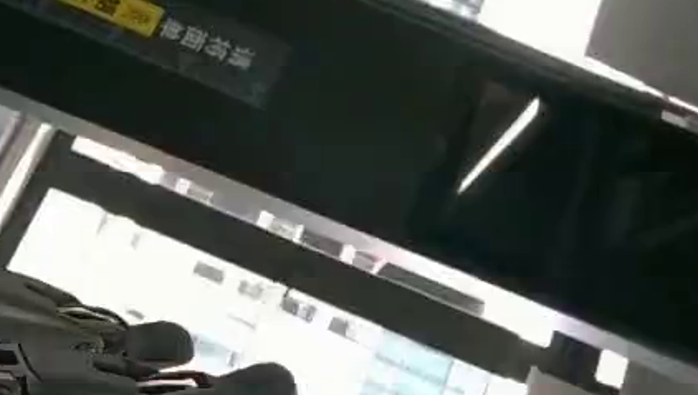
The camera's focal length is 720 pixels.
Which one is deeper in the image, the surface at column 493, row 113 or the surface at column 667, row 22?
The surface at column 667, row 22.
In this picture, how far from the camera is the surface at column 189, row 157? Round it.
17 inches.
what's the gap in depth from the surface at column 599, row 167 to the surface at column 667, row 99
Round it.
105 inches.
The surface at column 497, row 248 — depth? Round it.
18 inches.
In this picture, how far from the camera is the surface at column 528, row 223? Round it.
18 inches.
